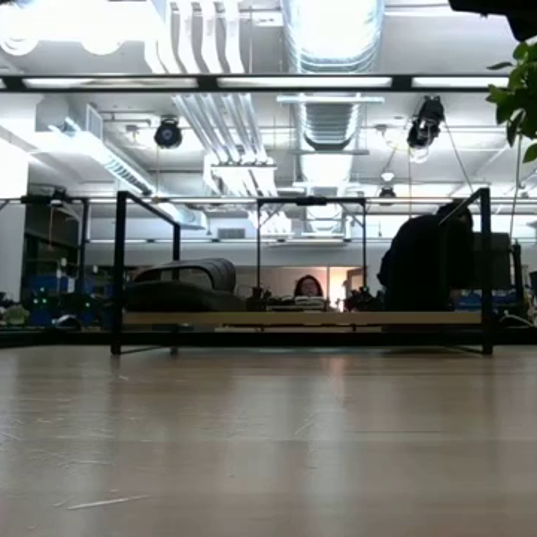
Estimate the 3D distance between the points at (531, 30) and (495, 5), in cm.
6.7
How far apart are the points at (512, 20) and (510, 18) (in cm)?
0.2
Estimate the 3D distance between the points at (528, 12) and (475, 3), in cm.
4.6
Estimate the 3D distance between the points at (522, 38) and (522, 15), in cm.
5.1
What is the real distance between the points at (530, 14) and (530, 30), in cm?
3.8
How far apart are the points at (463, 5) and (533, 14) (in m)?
0.059
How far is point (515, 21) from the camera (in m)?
0.411
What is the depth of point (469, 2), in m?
0.336
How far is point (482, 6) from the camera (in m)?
0.337
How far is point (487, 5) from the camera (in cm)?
33.8
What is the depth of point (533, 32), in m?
0.395
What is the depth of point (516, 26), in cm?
41.1
